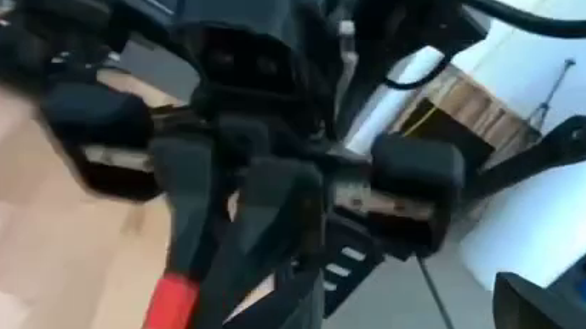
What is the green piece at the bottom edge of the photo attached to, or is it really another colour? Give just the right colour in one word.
Red
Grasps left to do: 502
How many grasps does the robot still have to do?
The robot still has 502 grasps left to do.
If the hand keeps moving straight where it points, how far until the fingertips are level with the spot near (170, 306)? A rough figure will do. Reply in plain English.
The forward distance from the fingertips along the tool axis to the spot near (170, 306) is 5 centimeters.
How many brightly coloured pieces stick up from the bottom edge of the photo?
There is one brightly coloured piece at the bottom edge.
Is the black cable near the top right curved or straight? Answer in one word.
Curved
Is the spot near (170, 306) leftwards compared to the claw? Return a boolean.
true
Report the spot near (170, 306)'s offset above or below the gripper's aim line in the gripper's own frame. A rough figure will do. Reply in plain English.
In the eye-in-hand camera, the up/down gap between the gripper's aim and the spot near (170, 306) is 3 centimeters down.
